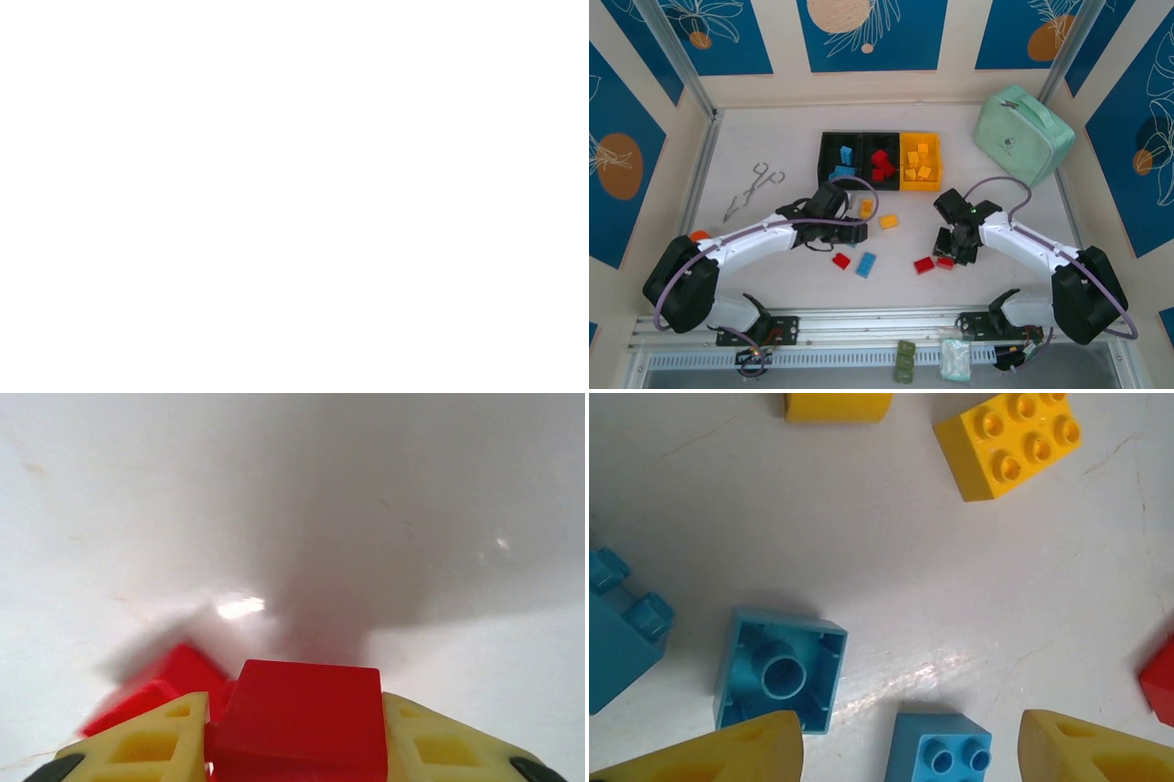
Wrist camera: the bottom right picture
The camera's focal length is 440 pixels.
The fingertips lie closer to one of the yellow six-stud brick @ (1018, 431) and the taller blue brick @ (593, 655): the taller blue brick.
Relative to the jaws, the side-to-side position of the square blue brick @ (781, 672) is 3.7 cm to the left.
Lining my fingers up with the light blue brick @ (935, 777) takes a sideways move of 0.9 cm to the right.
